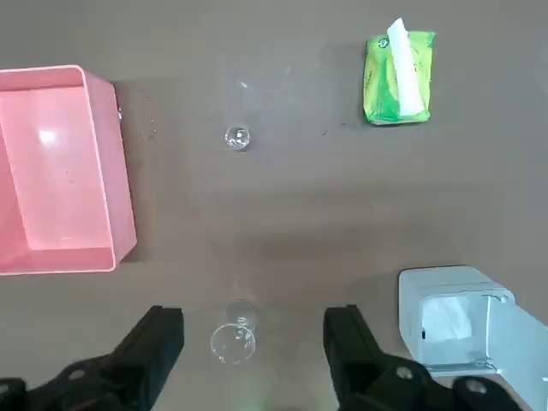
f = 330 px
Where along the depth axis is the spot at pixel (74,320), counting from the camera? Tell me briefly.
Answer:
Looks like 0.681 m.
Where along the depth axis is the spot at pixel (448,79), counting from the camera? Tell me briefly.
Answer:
Looks like 0.552 m.
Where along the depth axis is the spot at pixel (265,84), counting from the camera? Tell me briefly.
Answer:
Looks like 0.567 m.
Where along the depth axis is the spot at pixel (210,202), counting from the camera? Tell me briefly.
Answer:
Looks like 0.616 m.
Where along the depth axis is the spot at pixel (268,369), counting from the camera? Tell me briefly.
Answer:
Looks like 0.687 m.
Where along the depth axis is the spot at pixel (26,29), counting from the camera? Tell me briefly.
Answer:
Looks like 0.565 m.
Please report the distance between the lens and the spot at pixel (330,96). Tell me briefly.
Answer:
Roughly 0.567 m from the viewpoint.
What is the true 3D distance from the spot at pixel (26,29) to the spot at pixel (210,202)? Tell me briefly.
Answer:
I'd say 0.428 m.
